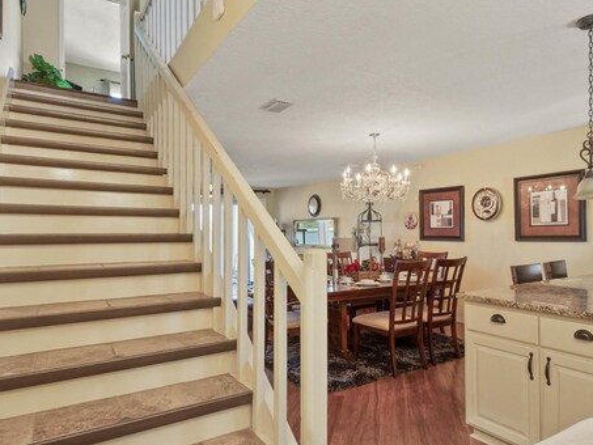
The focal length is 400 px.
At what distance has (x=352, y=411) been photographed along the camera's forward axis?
2.59m

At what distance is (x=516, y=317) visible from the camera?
204 centimetres

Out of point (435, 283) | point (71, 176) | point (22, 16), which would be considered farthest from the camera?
point (22, 16)

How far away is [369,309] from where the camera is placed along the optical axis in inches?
192

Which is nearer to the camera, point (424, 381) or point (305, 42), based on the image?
point (305, 42)

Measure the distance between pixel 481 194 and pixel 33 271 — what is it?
4.38 metres

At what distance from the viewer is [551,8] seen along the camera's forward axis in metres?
1.73

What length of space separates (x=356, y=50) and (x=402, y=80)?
55 cm

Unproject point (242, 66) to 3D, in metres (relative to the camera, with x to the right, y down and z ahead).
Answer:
(-0.32, -0.94, 2.38)

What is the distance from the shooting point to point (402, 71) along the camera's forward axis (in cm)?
242

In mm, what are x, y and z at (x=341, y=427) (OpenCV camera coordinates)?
(272, 1238, 2391)

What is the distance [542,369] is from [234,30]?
228 centimetres

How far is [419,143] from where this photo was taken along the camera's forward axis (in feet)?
14.3

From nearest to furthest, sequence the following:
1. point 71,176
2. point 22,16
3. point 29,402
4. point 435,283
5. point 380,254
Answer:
point 29,402 → point 71,176 → point 435,283 → point 22,16 → point 380,254

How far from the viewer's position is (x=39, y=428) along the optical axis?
1.38 meters

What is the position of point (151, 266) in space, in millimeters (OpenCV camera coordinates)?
(-778, 235, 2161)

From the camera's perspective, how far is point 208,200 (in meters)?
2.25

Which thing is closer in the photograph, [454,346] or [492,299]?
[492,299]

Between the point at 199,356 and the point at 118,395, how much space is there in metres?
0.35

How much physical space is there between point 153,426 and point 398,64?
2.20 m

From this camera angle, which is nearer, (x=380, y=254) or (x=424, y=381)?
(x=424, y=381)

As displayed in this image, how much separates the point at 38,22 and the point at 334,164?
4026mm

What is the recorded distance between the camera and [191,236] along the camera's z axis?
2.47 meters
